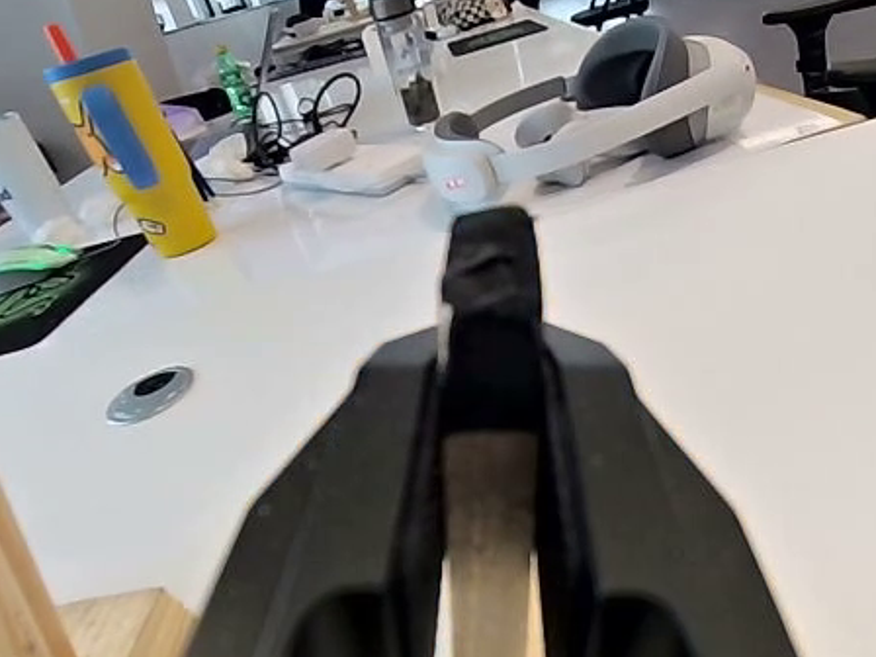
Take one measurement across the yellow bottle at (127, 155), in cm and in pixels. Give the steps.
Physical size ≈ 7.7 cm
Endpoints: (104, 169), (171, 132)
Size in the image = sqrt((171 - 104)^2 + (169 - 132)^2) = 77 px
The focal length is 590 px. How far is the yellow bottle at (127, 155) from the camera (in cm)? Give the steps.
Distance from the camera = focal length * physical size / size in the image = 590 * 7.7 / 77 = 59.0 cm
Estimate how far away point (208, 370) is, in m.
0.423
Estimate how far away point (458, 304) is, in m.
0.082
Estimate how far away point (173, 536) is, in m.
0.289
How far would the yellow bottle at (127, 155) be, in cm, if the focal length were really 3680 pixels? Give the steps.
Distance from the camera = focal length * physical size / size in the image = 3680 * 7.7 / 77 = 368.0 cm
